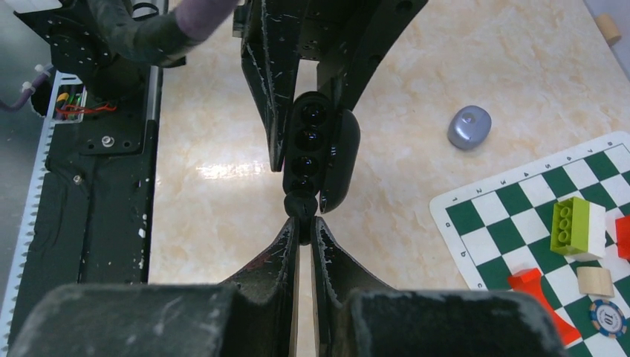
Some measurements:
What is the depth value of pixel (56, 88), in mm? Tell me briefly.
The distance from the camera to pixel (56, 88) is 409 mm.

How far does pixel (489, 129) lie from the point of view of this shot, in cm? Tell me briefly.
The range from the camera to pixel (489, 129) is 41.5 cm.

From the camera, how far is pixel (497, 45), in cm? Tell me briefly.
In camera coordinates, pixel (497, 45) has a depth of 50.4 cm.

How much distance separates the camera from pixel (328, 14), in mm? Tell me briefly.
The camera sees pixel (328, 14) at a depth of 170 mm.

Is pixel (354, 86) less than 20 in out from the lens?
yes

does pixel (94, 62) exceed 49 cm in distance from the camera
no

